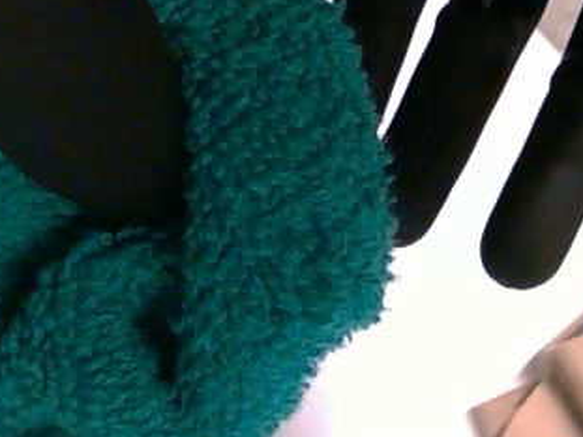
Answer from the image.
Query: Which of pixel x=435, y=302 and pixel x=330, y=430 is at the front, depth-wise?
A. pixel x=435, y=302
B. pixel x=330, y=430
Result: B
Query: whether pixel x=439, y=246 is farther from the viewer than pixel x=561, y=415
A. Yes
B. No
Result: A
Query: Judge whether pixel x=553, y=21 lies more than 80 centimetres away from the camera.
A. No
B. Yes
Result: A
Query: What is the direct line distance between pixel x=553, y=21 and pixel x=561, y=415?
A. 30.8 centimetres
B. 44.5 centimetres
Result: B
